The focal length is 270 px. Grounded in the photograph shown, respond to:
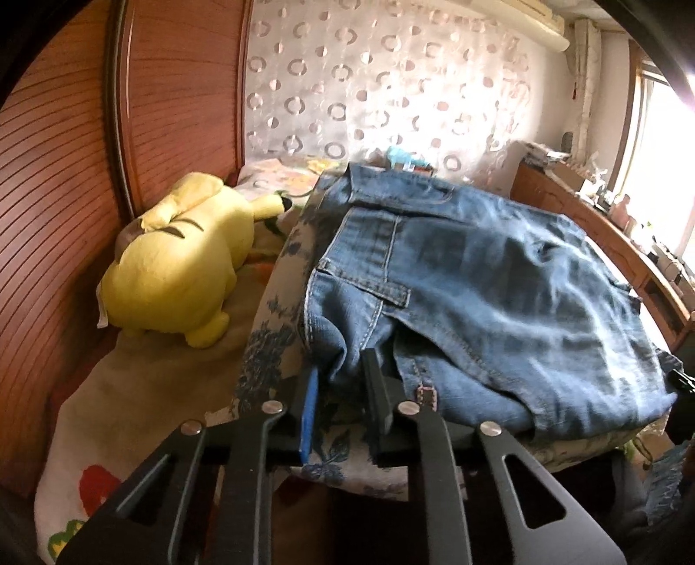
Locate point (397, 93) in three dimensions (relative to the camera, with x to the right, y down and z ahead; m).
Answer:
(0.416, -1.446, 1.546)

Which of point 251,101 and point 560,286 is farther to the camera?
point 251,101

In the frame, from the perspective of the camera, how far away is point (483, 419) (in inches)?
4.39

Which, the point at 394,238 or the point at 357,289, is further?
the point at 394,238

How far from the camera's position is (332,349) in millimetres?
120

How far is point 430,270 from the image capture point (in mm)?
192

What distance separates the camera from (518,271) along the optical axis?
19.4cm

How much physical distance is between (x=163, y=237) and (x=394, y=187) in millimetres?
345

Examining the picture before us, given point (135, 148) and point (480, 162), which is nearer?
point (135, 148)

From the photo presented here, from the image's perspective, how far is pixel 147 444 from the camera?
265 mm

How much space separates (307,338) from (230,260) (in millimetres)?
388

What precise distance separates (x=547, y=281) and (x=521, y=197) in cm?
222.4

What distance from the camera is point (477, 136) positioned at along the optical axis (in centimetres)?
166.3

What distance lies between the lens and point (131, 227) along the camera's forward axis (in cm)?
31.7

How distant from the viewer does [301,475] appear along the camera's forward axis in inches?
4.29

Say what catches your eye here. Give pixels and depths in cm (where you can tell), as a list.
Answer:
- floral-covered cushion (269, 360): 15.3 cm
- wooden wardrobe (56, 182)
- yellow plush toy (173, 269): 31.1 cm

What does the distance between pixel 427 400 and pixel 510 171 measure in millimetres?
2437

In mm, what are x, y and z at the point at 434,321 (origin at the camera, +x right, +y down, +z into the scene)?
(57, 18, 155)
